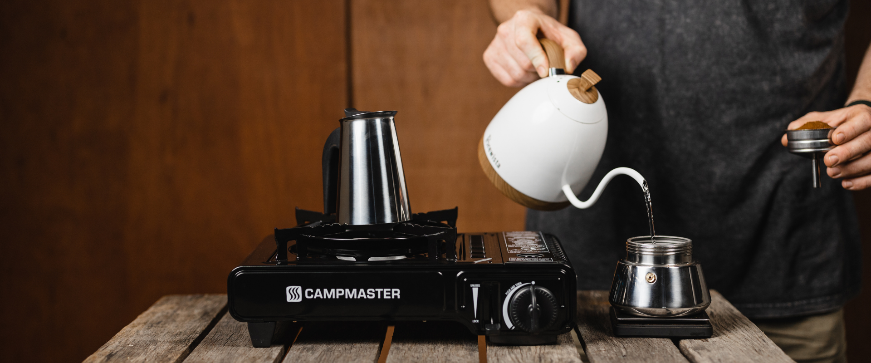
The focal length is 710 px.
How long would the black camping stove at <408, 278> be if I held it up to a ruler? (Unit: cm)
33.2

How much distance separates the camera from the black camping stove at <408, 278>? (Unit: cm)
68.1

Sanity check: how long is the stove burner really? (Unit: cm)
18.0

